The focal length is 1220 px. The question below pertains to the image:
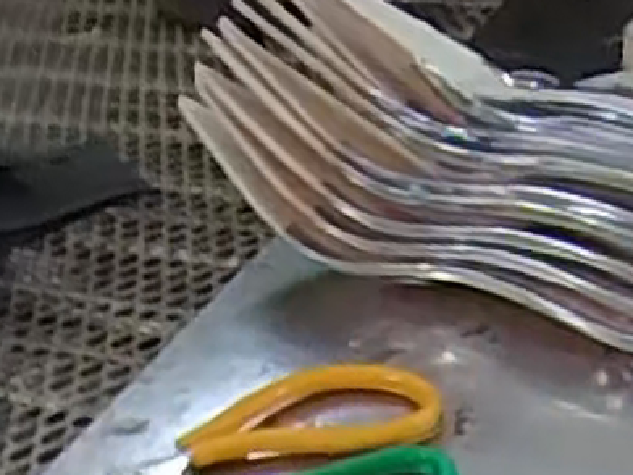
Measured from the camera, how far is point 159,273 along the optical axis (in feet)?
2.151

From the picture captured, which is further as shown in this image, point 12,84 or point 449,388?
point 12,84

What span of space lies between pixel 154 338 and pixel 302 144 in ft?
0.448

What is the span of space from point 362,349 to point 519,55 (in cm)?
32.3

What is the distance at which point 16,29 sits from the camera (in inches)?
39.00

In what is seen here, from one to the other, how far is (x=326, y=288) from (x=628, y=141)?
0.151 m

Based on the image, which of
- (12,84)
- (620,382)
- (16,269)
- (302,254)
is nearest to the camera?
(620,382)

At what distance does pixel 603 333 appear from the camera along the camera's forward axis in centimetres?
48.9

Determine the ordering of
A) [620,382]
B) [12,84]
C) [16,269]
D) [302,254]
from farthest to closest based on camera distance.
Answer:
[12,84] → [16,269] → [302,254] → [620,382]

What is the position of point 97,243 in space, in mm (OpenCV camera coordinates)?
(-119, 4, 696)

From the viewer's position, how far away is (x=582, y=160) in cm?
50.2

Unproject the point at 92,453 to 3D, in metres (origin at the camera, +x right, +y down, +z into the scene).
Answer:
(-0.089, 0.087, 0.499)

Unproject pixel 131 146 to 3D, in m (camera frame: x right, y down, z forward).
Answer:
(-0.116, -0.057, 0.801)

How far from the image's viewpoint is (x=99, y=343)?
0.612 m

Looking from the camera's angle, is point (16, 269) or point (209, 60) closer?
point (209, 60)

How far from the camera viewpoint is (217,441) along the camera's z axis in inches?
18.69

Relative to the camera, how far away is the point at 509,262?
0.514 metres

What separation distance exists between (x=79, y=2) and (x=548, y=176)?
2.008 feet

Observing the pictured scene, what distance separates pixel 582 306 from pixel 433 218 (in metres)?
0.078

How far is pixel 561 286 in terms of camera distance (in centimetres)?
50.0

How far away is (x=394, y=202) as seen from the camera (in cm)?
53.0

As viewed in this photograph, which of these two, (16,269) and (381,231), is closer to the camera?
(381,231)

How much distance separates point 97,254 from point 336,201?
0.660 ft
